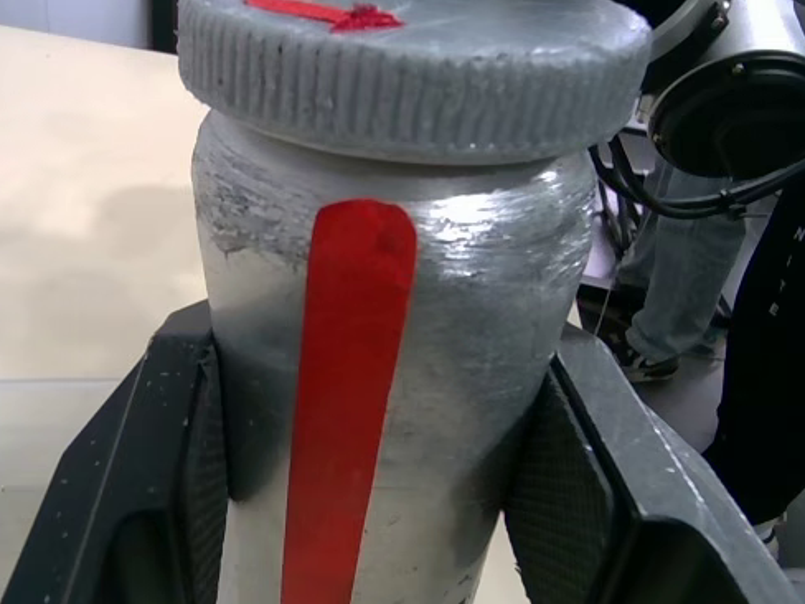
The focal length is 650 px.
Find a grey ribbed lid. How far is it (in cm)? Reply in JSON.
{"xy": [503, 68], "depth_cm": 5.4}
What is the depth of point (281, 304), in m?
0.06
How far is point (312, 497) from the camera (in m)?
0.07
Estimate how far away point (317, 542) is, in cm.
7.5
